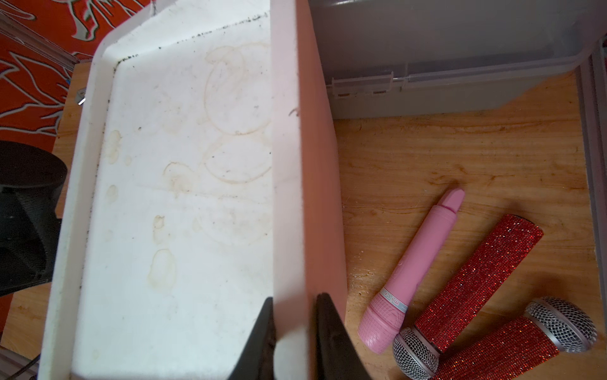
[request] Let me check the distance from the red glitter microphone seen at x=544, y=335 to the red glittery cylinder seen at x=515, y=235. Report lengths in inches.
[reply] My estimate is 4.0 inches.
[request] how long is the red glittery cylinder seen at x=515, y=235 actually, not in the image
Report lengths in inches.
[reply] Estimated 7.1 inches.
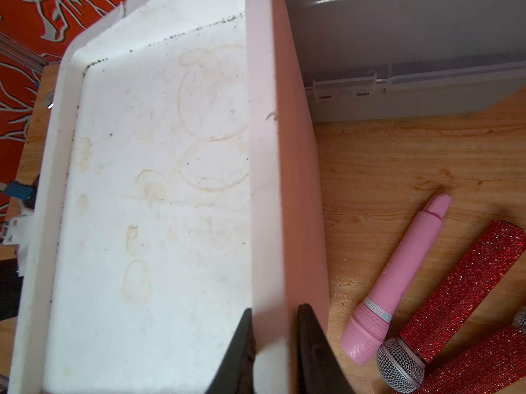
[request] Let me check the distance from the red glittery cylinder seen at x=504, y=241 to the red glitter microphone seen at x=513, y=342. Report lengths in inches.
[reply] My estimate is 4.1 inches.
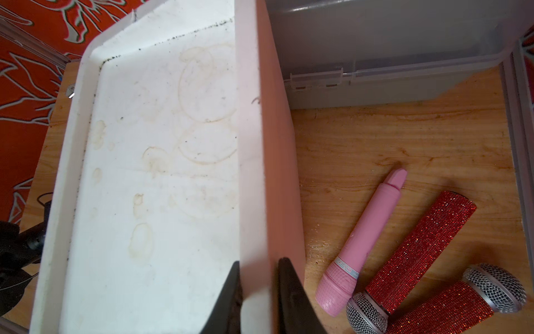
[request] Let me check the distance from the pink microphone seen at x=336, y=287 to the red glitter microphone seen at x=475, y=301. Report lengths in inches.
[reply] My estimate is 6.5 inches.
